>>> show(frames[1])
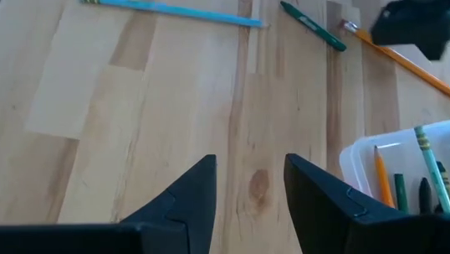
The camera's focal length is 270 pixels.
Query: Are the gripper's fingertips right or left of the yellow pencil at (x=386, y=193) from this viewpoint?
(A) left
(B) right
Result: A
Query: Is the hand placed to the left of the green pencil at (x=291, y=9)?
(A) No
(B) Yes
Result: B
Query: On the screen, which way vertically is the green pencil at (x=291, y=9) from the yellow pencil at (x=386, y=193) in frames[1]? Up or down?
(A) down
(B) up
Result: B
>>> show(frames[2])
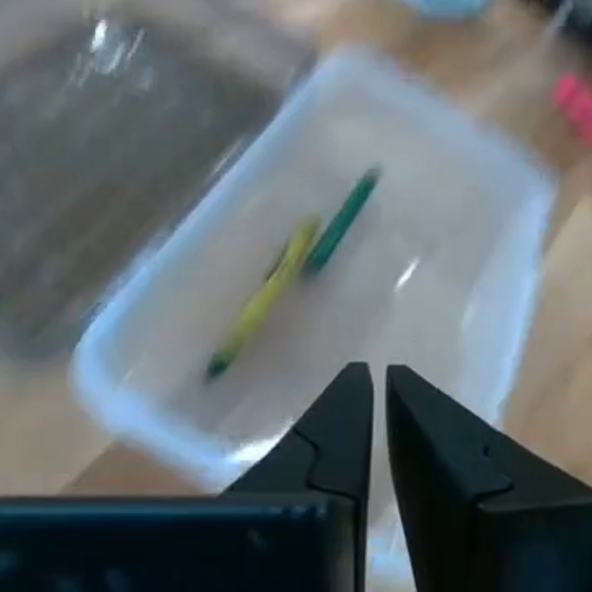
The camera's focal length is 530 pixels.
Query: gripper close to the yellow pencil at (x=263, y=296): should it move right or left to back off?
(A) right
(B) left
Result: A
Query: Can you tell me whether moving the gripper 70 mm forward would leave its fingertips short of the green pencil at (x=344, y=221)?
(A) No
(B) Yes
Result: B
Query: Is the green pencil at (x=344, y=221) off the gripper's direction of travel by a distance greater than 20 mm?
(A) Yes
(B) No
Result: B
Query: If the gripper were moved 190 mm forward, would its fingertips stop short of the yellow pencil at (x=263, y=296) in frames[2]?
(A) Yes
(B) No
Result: B
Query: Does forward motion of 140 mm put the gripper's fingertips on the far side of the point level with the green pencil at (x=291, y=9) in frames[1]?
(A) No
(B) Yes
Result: A
